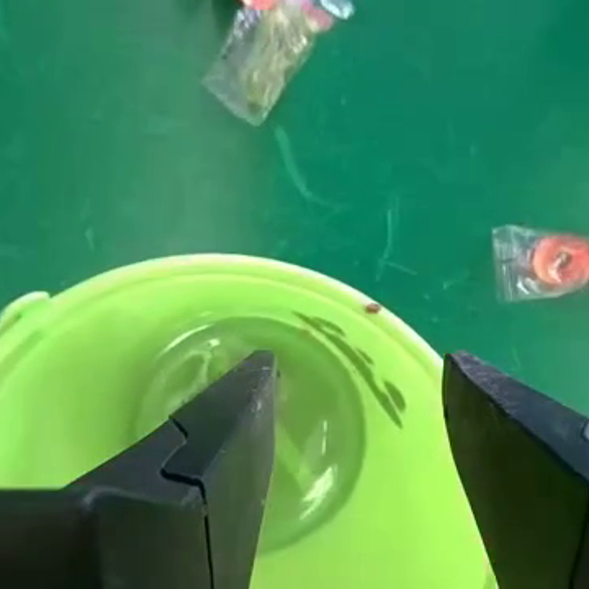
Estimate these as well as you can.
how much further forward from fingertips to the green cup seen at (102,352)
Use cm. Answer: I'd say 6.5 cm.
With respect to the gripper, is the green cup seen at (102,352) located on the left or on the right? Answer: Left, as far as I can tell.
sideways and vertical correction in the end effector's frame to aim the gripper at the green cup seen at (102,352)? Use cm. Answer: The gripper should go 8.5 cm to the left and 2.7 cm down.
